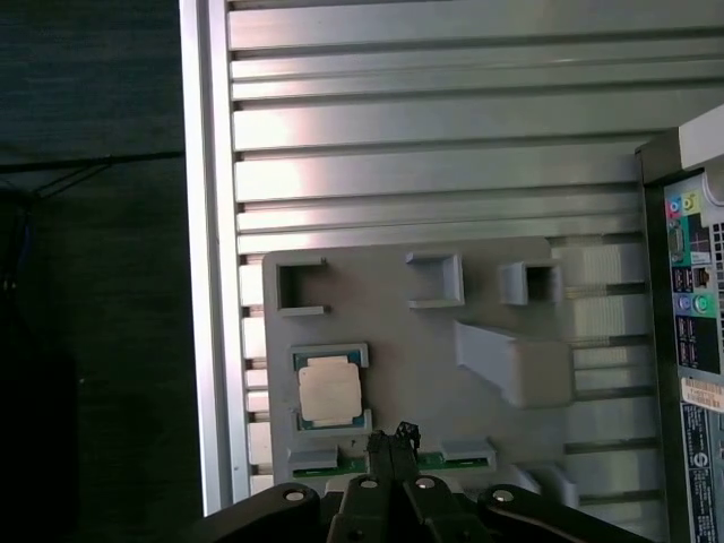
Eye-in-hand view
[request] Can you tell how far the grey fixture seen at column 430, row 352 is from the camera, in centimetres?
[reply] Around 33.5 cm.
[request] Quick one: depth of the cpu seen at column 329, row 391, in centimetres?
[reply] Around 31.8 cm.
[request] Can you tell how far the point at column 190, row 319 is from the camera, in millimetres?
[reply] Around 1172 mm.
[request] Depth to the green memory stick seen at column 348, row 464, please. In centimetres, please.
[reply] Around 32.0 cm.
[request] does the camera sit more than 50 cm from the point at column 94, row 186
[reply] Yes.
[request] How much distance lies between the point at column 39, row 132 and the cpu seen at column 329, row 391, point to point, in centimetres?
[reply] Around 131.5 cm.
